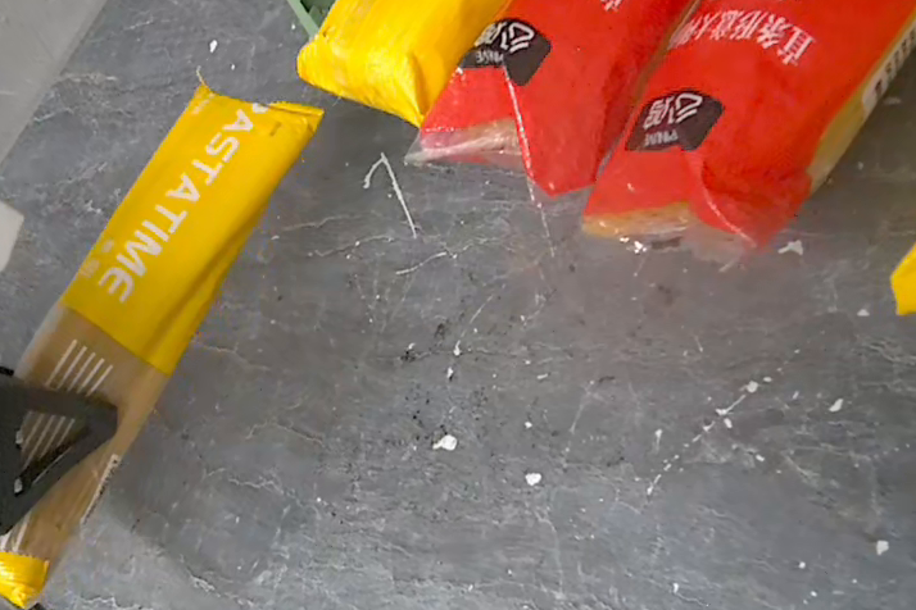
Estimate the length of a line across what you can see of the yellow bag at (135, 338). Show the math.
Physical size ≈ 6.4 cm
Edge pixels: (63, 296), (178, 363)
Apparent size = √((178 - 63)² + (363 - 296)²) = 133 px
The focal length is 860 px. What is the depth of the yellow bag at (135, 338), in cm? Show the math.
Depth = focal length × physical size / apparent size = 860 × 6.4 / 133 = 41.4 cm
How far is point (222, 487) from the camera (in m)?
0.505
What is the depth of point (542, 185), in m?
0.327
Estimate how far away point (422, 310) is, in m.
0.498
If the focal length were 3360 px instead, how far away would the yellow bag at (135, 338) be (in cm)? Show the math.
Depth = focal length × physical size / apparent size = 3360 × 6.4 / 133 = 161.7 cm
